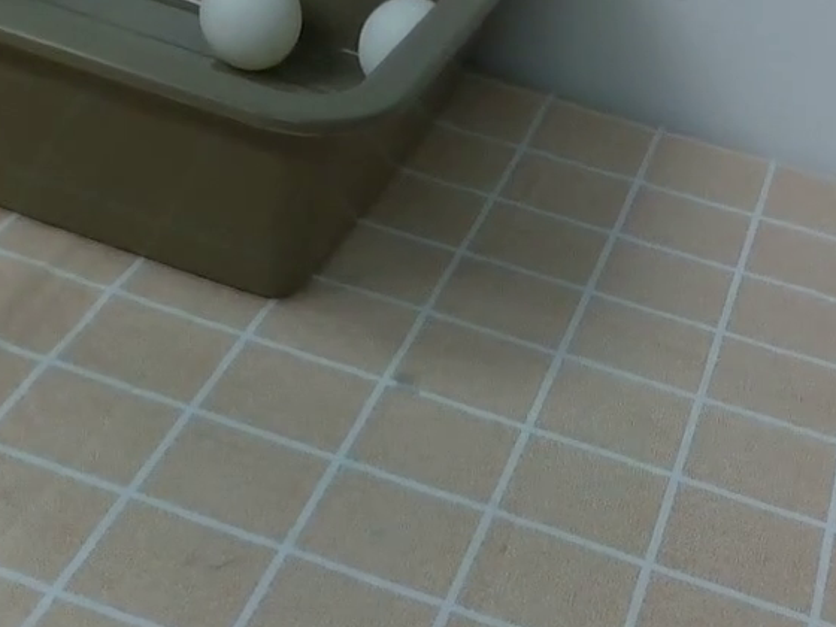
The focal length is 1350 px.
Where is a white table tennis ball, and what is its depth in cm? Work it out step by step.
Pixel: (250, 3)
Endpoints: (199, 15), (300, 15)
Size in pixels = 300 - 199 = 101 px
Actual size ~ 4.0 cm
Distance from the camera = focal length * actual size / size in pixels = 1350 * 4.0 / 101 = 53.5 cm
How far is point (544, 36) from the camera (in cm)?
56.2
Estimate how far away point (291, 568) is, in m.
0.369
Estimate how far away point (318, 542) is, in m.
0.377
